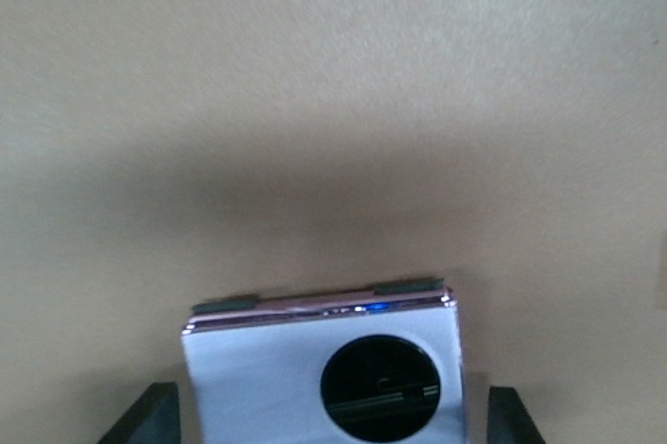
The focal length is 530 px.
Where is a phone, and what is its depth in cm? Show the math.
Location: (332, 409)
Edge pixels: (201, 424), (464, 402)
Size in the image = √((464 − 201)² + (424 − 402)²) = 264 px
True size ≈ 7.2 cm
Depth = focal length × true size / size in the image = 530 × 7.2 / 264 = 14.5 cm
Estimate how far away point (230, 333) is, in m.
0.138
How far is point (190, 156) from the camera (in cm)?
14.6
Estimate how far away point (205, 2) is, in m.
0.138
